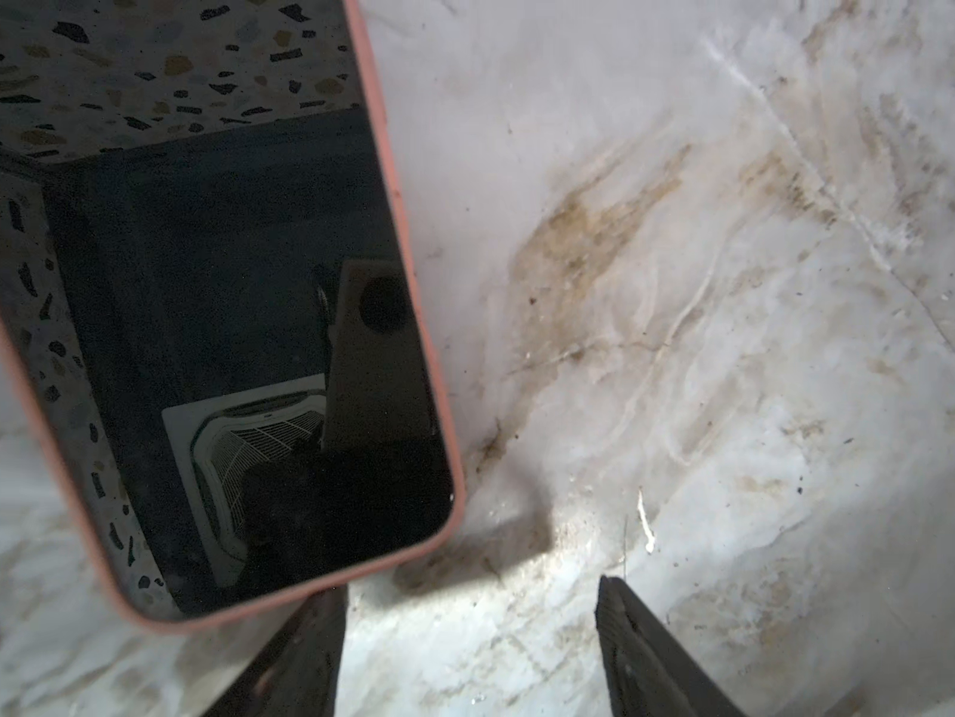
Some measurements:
the salmon-pink phone case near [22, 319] sideways distance from gripper ... Left 7.8 centimetres.
the salmon-pink phone case range from camera ... 7.1 centimetres.
Up/down (gripper camera) from the gripper's centerline to the salmon-pink phone case ... Up.
